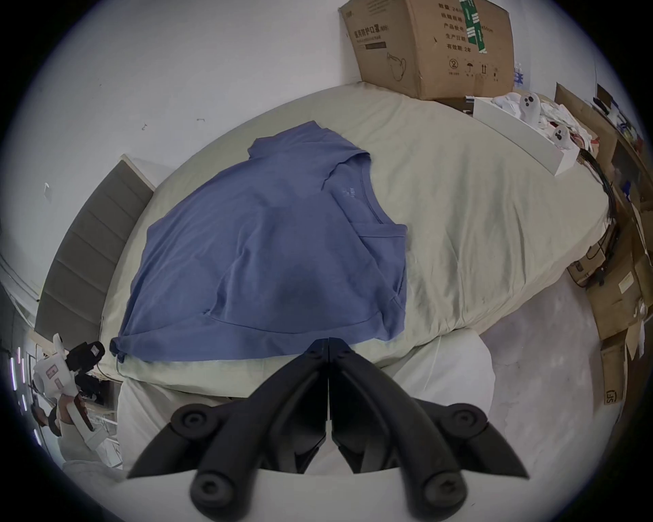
1. How much farther from the camera is the surface at column 284, row 169 than the surface at column 364, row 360?
A: 15 cm
B: 27 cm
C: 49 cm
D: 86 cm
B
2. What distance separates the surface at column 231, row 246 from the camera?
A: 14 cm
B: 29 cm
B
3. Which of the surface at column 425, row 131 or the surface at column 177, row 163 is the shorter distance from the camera?
A: the surface at column 425, row 131
B: the surface at column 177, row 163
A
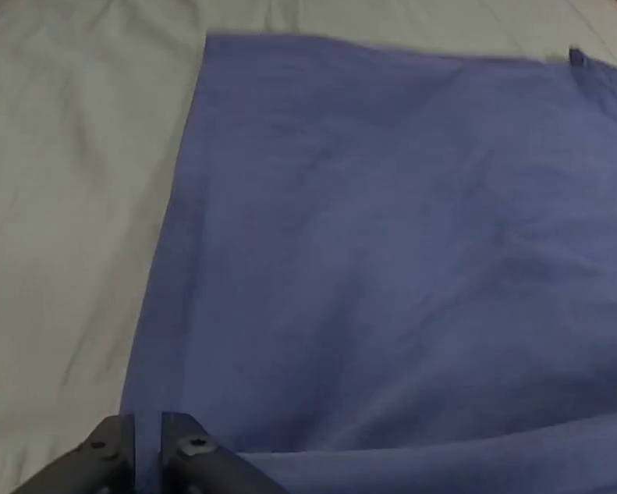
4. How much farther from the camera is the surface at column 135, row 6 than the surface at column 407, row 147?
A: 8 cm
B: 11 cm
B
5. What distance separates the surface at column 61, row 105 from the camera?
A: 32 cm
B: 78 cm
C: 20 cm
D: 50 cm
A
6. Which of the surface at column 123, row 53 or the surface at column 390, row 328 is the shorter distance from the camera?
A: the surface at column 123, row 53
B: the surface at column 390, row 328
B
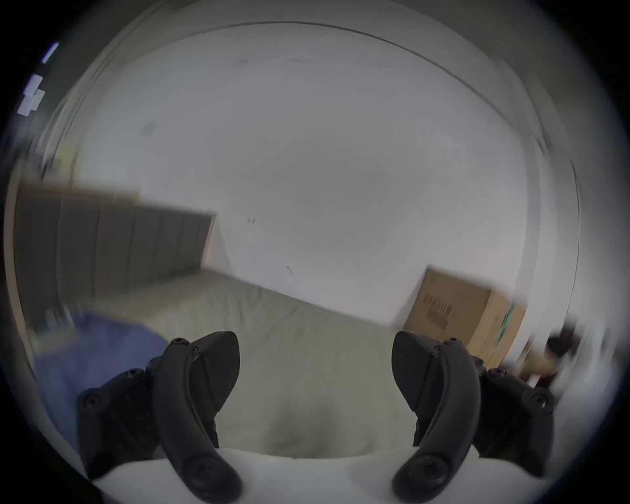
7. What distance separates the surface at column 378, row 199 from the camera?
A: 56 cm
B: 114 cm
B
